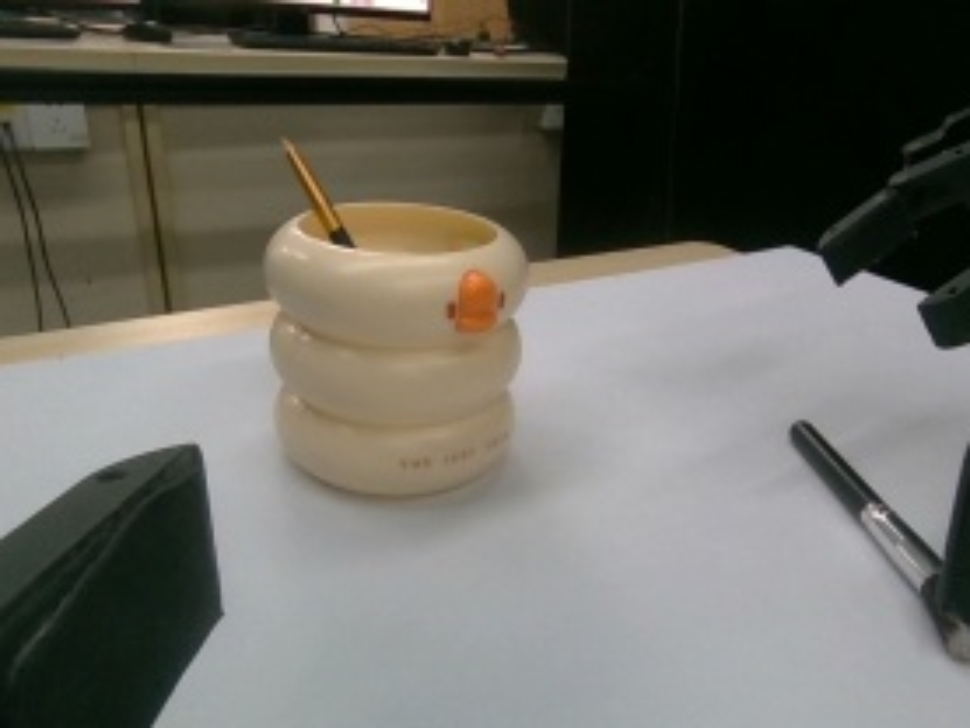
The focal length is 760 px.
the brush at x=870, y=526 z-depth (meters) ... 0.304
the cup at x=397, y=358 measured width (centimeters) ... 9.6
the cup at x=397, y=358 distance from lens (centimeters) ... 27.3
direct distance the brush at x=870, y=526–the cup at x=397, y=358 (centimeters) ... 20.0
